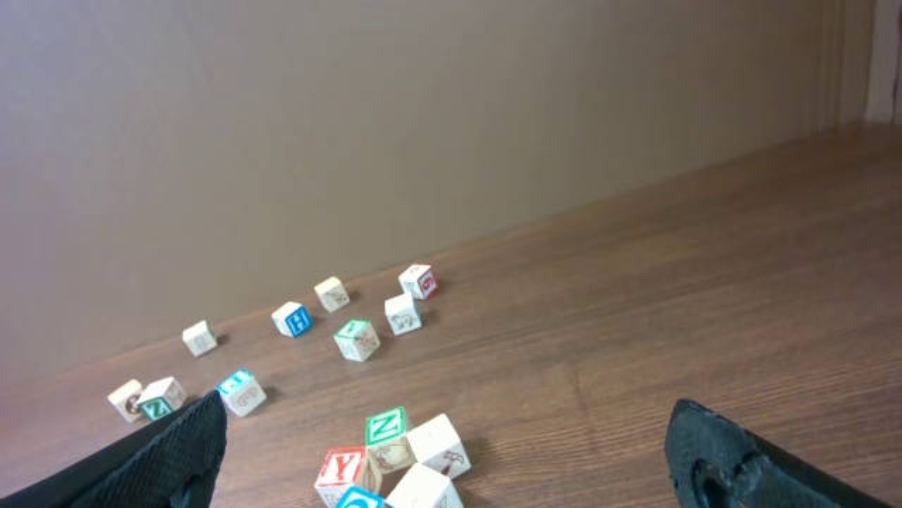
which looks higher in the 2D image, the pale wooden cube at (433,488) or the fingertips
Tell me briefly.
The fingertips are higher in the 2D image.
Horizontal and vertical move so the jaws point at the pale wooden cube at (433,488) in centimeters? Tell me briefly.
Just 0.9 cm left and 16.9 cm down.
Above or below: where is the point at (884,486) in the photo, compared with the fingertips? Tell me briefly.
The point at (884,486) appears below the fingertips in the photo.
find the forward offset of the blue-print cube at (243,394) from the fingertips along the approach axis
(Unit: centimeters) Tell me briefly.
Estimated 26.9 cm.
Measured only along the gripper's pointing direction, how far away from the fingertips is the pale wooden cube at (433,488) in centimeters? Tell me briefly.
11.7 cm or so.
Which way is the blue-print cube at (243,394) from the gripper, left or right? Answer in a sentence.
I'd say left.
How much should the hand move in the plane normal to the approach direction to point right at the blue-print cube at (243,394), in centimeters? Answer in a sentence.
Move 19.8 cm left and 23.5 cm down.
